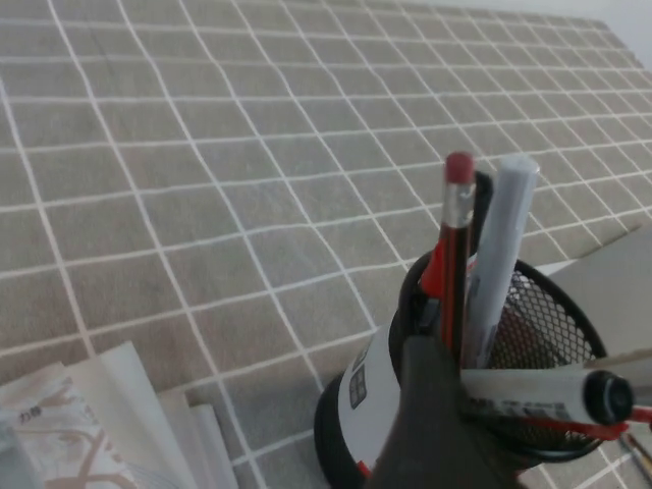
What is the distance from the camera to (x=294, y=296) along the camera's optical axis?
1.078 ft

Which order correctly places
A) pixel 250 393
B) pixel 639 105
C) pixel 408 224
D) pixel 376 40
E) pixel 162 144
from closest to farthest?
pixel 250 393 < pixel 162 144 < pixel 408 224 < pixel 376 40 < pixel 639 105

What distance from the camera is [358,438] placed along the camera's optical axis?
0.24m

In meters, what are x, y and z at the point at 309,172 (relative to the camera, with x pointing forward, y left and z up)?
(0.399, 0.007, 0.052)

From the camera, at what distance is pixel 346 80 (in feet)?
1.59

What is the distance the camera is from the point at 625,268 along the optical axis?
46.0cm

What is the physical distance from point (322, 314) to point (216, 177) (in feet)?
0.35

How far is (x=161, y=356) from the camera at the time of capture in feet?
0.91

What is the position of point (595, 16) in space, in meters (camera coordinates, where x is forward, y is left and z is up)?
(0.798, -0.353, 0.303)

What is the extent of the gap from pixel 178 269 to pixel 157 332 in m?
0.04

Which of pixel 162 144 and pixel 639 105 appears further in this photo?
pixel 639 105

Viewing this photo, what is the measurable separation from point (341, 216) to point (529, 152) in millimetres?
222

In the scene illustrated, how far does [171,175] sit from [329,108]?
0.494 ft

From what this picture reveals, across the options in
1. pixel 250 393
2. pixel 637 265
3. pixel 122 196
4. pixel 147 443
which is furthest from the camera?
pixel 637 265

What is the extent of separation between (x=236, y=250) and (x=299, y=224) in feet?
0.15

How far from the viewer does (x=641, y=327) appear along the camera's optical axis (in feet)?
1.39

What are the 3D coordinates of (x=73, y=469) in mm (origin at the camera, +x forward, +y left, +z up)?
(203, 80, -70)

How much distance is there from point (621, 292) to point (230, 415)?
0.30 m

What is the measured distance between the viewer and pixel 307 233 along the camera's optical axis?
362 mm

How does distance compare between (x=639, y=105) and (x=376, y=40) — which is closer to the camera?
(x=376, y=40)

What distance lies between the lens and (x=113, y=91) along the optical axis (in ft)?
1.24

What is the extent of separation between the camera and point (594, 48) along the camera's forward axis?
2.413 ft

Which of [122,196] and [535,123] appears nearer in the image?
[122,196]
